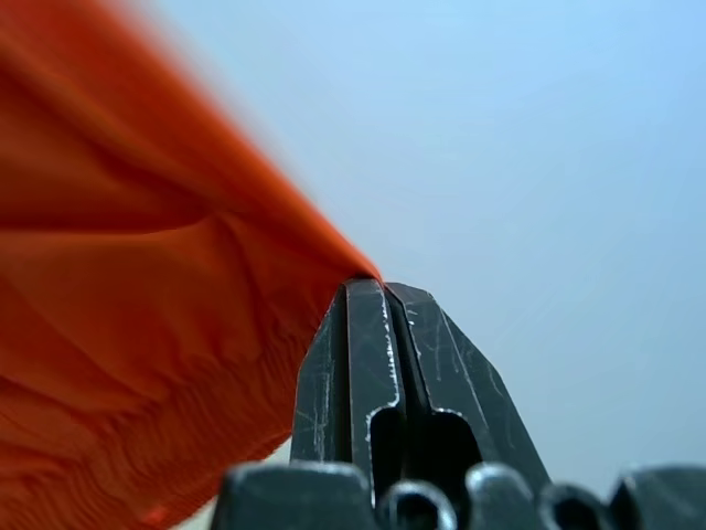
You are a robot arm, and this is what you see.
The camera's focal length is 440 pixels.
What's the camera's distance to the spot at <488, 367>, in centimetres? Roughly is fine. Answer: 7 centimetres
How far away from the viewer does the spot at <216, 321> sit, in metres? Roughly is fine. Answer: 0.11 metres
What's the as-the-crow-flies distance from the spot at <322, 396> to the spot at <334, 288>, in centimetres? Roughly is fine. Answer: 3 centimetres
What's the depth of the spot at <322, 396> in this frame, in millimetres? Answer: 64 millimetres
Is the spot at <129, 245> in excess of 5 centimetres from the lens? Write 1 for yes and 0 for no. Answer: 1
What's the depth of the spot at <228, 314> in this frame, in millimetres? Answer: 108 millimetres
